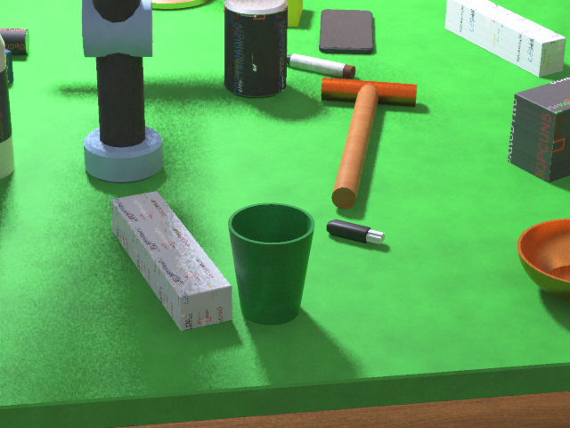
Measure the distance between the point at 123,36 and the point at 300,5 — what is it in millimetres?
542

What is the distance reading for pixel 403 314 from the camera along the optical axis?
1239 millimetres

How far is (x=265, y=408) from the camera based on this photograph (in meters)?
1.149

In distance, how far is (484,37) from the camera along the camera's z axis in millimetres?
1796

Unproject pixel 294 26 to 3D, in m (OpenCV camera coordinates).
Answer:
(0.012, -0.249, 1.860)

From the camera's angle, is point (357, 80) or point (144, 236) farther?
point (357, 80)

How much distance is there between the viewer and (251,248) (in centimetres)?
117.6

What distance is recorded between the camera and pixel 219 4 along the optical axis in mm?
1936

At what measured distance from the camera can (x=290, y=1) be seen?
6.051 feet

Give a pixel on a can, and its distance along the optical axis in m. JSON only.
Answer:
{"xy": [256, 47], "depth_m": 1.617}

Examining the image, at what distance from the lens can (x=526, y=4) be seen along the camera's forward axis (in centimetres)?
195.6

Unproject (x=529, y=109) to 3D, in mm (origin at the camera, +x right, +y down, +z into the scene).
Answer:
(255, -109, 1463)

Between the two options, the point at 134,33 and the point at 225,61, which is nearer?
the point at 134,33

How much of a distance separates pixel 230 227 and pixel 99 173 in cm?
30.0

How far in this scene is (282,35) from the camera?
64.10 inches

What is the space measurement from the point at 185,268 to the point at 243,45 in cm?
45.7

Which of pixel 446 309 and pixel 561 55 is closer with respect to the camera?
pixel 446 309

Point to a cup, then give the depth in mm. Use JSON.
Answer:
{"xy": [271, 263], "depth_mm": 1181}

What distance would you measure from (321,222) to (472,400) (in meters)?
1.326
